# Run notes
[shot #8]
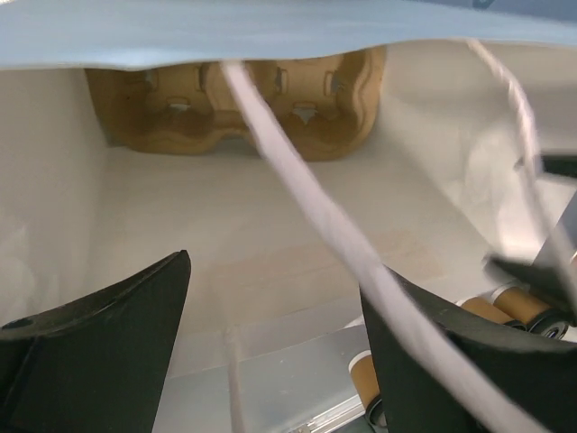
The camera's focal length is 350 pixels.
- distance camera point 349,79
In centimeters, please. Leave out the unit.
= 26.5
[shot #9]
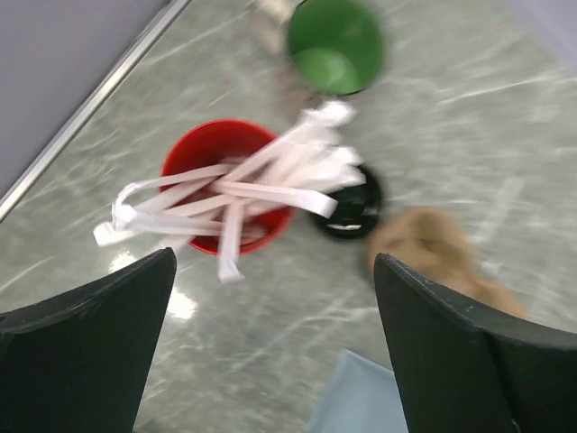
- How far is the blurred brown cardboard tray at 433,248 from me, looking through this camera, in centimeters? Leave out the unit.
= 41.6
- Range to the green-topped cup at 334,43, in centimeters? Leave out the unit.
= 37.5
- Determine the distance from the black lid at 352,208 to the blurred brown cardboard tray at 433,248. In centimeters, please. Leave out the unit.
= 10.5
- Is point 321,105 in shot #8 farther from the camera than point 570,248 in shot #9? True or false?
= false
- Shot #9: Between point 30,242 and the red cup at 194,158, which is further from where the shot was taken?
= point 30,242
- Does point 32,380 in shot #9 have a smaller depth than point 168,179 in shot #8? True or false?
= true
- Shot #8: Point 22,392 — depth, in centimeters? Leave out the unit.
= 5.9
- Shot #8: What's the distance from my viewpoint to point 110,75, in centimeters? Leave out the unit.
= 25.9
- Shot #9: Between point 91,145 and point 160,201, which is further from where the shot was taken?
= point 91,145
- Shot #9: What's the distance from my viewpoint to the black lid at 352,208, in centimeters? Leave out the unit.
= 42.3
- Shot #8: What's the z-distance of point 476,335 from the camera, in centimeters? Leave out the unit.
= 6.8
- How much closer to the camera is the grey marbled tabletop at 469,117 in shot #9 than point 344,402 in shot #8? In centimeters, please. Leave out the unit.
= 21.9
